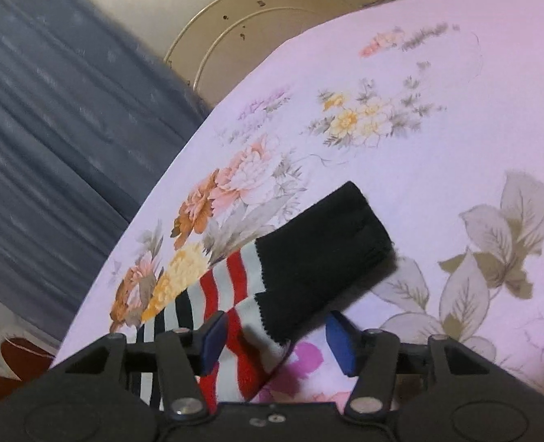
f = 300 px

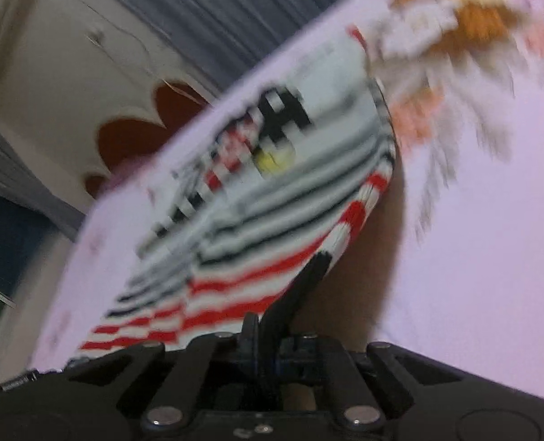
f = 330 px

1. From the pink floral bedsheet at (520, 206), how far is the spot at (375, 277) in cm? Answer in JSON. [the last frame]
{"estimate_cm": 8}
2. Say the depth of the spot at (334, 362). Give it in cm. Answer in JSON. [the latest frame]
{"estimate_cm": 8}
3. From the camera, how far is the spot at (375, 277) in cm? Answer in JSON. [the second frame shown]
{"estimate_cm": 16}
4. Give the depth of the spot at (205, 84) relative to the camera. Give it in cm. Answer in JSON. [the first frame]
{"estimate_cm": 146}
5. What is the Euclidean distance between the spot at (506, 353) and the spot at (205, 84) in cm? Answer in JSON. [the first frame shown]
{"estimate_cm": 164}
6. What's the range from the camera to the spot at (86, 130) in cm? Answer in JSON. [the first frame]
{"estimate_cm": 121}
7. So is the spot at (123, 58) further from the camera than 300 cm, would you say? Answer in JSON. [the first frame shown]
{"estimate": false}
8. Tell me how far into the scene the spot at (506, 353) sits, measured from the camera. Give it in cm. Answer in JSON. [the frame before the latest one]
{"estimate_cm": 7}
